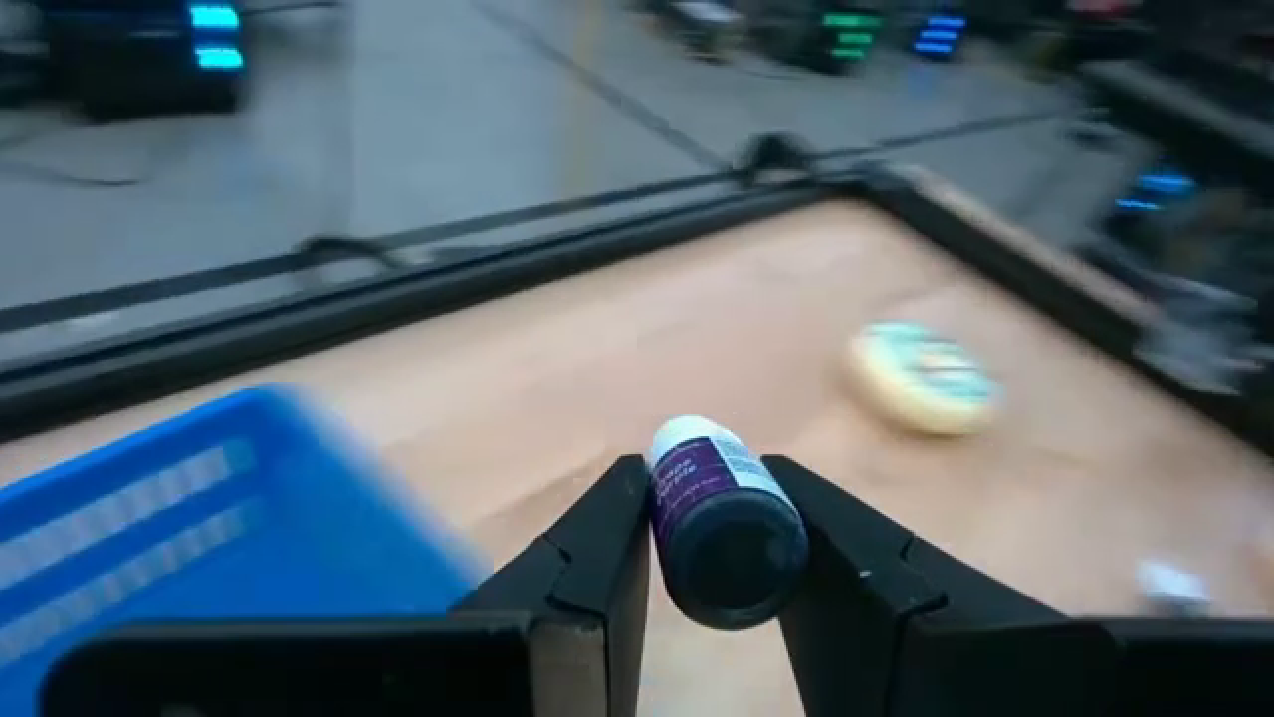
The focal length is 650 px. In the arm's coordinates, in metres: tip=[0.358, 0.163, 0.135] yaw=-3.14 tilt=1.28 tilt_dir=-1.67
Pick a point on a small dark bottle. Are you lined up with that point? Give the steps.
Small dark bottle: pixel (717, 522)
Spot straight below the gripper: (702, 477)
Gap right in the picture: about -0.007 m (as if seen from straight overhead; perspective puts the point's pixel right of the landing spot)
Gap up in the picture: about -0.026 m
Picture right, in the arm's axes = (cos(yaw), sin(yaw)) = (cos(-3.14), sin(-3.14)) = (-1.000, -0.002)
Picture up, in the arm's axes = (-sin(yaw), cos(yaw)) = (0.002, -1.000)
Move = gap right * picture right + gap up * picture up = -0.007 * (-1.000, -0.002) + (-0.026) * (0.002, -1.000) = (0.007, 0.026) m
Target = tip + move = (0.358, 0.163) + (0.007, 0.026) = (0.365, 0.189) m
Length of the move = sqrt(0.007^2 + 0.026^2) = 0.027 m
Lined up (within 0.02 m)? 0.027 >= 0.02, so no
